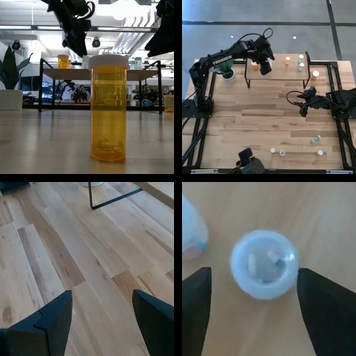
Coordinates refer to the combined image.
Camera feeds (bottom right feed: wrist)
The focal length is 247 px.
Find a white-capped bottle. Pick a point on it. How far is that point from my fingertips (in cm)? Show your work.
Where the fingertips would meet: pixel (259, 280), depth ≈ 11.0 cm
White-capped bottle: pixel (264, 263), depth ≈ 16.9 cm
Ahead = object depth - fingertip depth = 16.9 - 11.0 = 5.9 cm
Right of the fingertips ≈ 0.9 cm
Down from the fingertips ≈ -0.1 cm
Distance = √(ahead² + right² + down²) = √(5.9² + 0.9² + (-0.1)²) = 6.0 cm
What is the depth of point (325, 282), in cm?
8.9
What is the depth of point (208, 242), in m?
0.18
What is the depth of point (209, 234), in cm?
18.2
